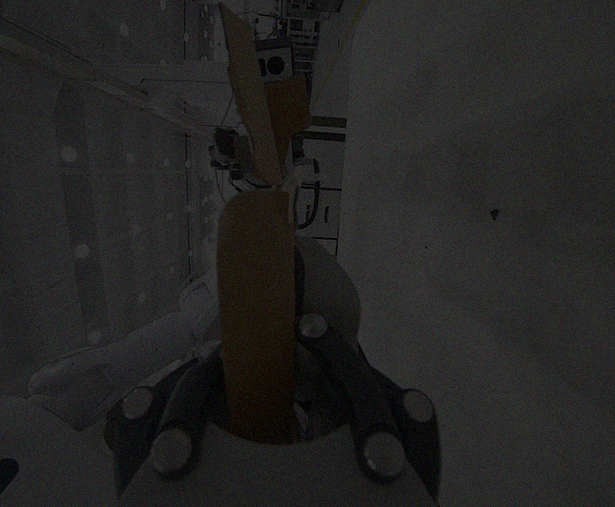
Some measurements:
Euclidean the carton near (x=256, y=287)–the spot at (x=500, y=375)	19.8 centimeters
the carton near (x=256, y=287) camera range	7.9 centimeters
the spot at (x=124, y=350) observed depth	48.7 centimeters
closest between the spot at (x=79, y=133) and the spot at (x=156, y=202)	the spot at (x=79, y=133)
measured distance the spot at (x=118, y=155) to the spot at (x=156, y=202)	126.6 centimeters
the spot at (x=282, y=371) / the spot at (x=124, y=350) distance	53.9 centimeters
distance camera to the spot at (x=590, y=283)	13.2 centimeters
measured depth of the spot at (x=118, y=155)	457.5 centimeters
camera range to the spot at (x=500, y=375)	18.9 centimeters
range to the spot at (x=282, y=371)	8.3 centimeters
